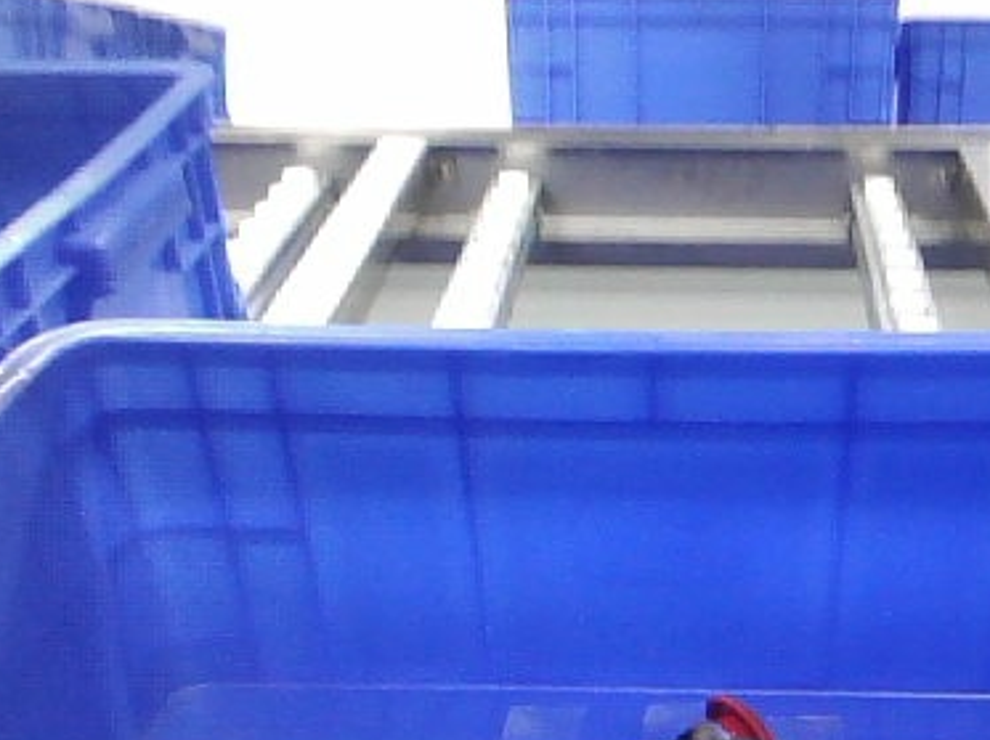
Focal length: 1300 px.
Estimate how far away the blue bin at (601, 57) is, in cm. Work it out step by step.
Physical span ~ 42.5 cm
Edge pixels: (510, 57), (893, 57)
Span in pixels = 893 - 510 = 383 px
Depth = focal length * physical span / span in pixels = 1300 * 42.5 / 383 = 144.3 cm
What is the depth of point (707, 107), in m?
1.479
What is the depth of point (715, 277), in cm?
111.5
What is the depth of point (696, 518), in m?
0.488
